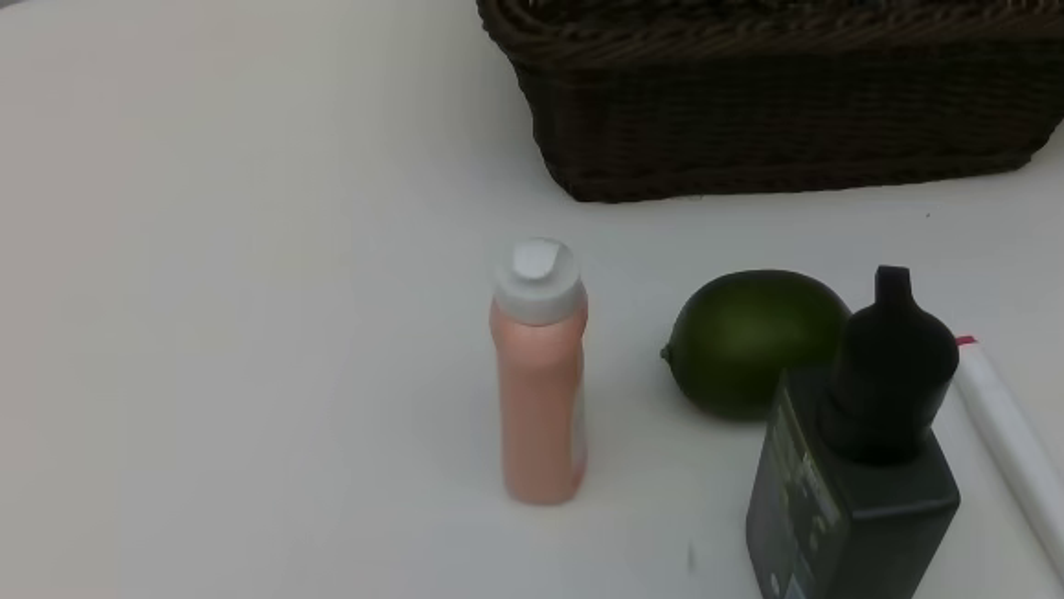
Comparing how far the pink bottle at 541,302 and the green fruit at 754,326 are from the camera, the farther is the green fruit.
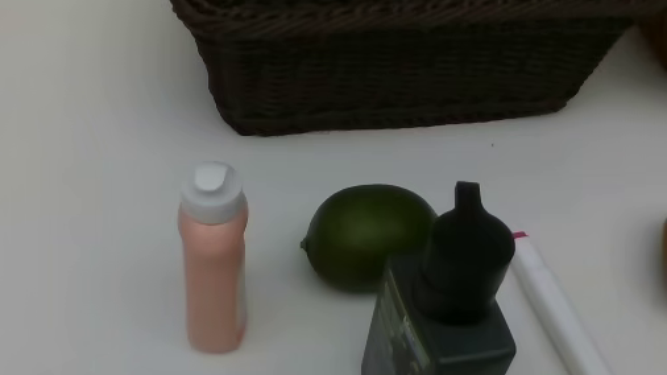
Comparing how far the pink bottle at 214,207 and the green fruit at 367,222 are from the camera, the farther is the green fruit.
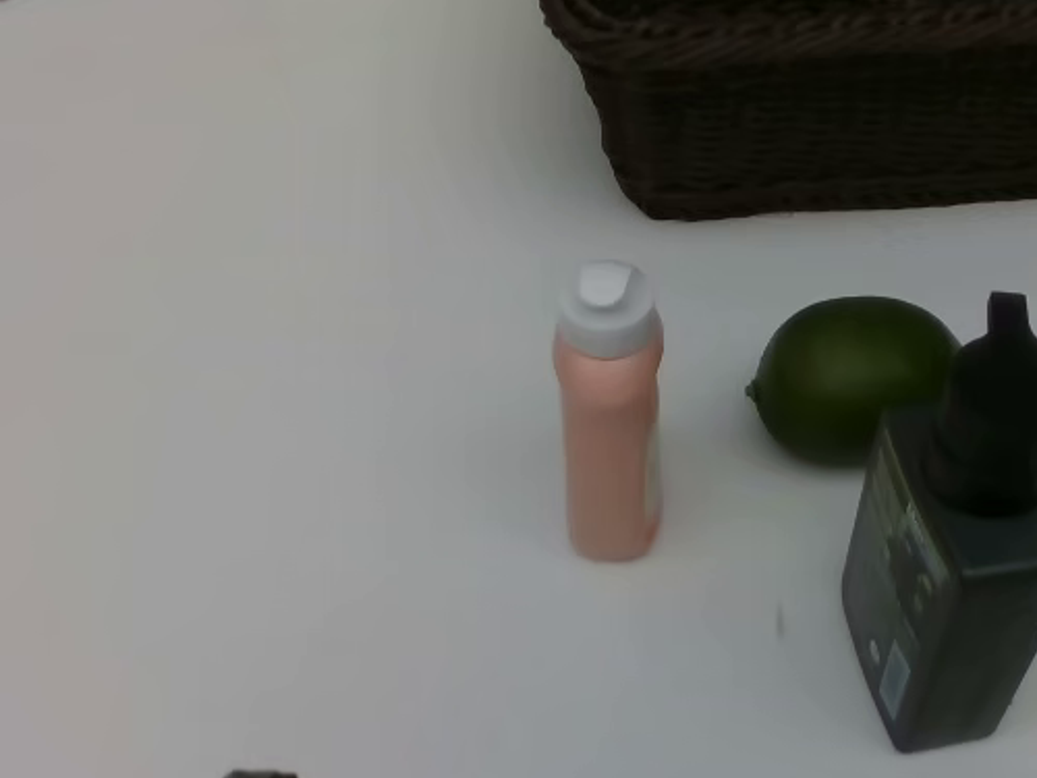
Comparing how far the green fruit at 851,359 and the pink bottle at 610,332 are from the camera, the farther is the green fruit.
